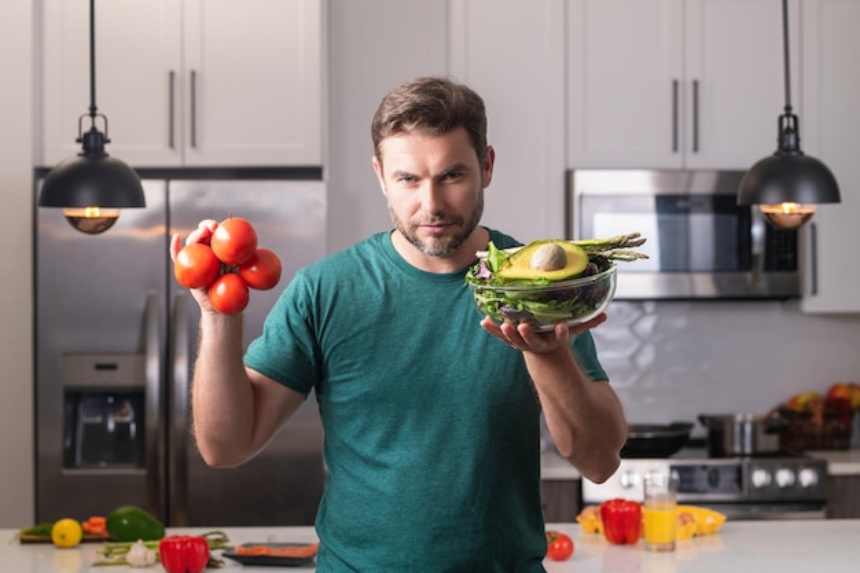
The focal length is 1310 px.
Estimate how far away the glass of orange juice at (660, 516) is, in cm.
304.5
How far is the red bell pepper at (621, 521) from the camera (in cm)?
310.2
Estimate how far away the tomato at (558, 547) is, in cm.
293.4
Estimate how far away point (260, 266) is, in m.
1.845
